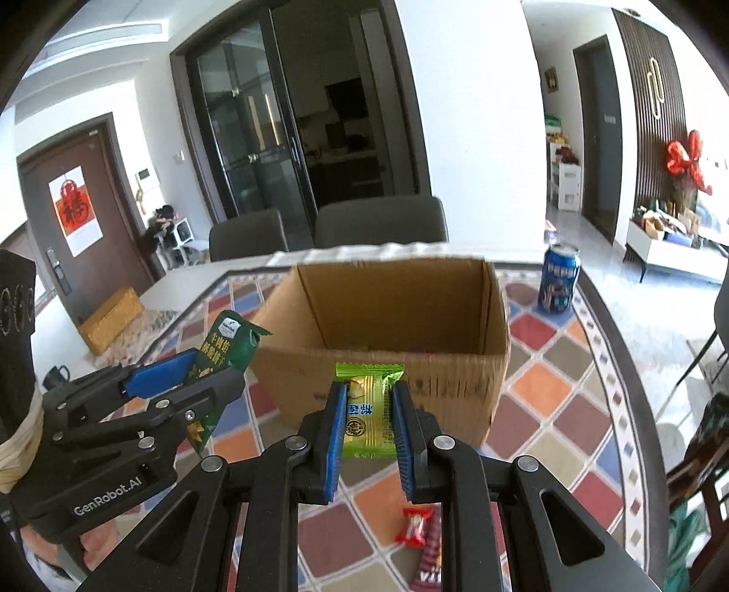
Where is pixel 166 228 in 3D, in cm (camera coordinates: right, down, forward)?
(-154.5, -64.9, 168.1)

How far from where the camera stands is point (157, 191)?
1686mm

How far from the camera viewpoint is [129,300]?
27.28 inches

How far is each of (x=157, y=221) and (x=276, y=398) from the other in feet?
7.384

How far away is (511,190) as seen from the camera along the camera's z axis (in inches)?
45.24

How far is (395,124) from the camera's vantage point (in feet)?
4.085

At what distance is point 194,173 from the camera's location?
1553mm

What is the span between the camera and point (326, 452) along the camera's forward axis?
7.3 cm

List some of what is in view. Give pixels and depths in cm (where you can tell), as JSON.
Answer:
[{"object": "chequered desk", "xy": [542, 387], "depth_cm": 29.6}, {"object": "maroon snack bar", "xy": [431, 560]}, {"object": "small lime-green candy packet", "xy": [368, 410], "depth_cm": 11.0}, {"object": "red wrapped candy", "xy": [413, 526], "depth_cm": 19.5}, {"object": "blue can", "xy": [558, 283], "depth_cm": 35.5}, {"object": "open cardboard box", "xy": [392, 328], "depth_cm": 36.5}]

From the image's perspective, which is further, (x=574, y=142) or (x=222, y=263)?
(x=574, y=142)

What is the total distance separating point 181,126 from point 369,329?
2114mm

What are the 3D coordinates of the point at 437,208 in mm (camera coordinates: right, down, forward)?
(178, -270, 674)

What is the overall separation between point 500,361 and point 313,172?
3.641m

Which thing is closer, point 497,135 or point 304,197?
point 497,135

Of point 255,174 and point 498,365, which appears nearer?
point 498,365

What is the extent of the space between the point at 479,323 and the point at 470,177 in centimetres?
114.1

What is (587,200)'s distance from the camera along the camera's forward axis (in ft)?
7.731

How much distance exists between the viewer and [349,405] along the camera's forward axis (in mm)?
109
